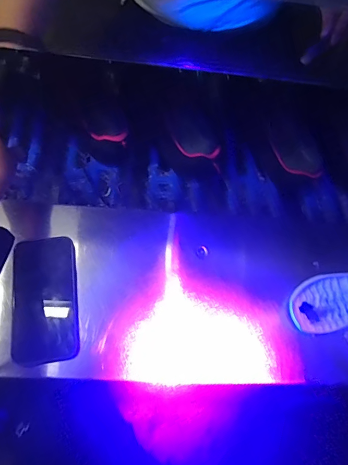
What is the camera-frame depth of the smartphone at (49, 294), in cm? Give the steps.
Edges: (45, 238), (45, 364)
Actual size across the line of sight ≈ 16.8 cm
Size in pixels = 364 - 238 = 126 px
Focal length ≈ 370 px
Distance = focal length * actual size / size in pixels = 370 * 16.8 / 126 = 49.3 cm
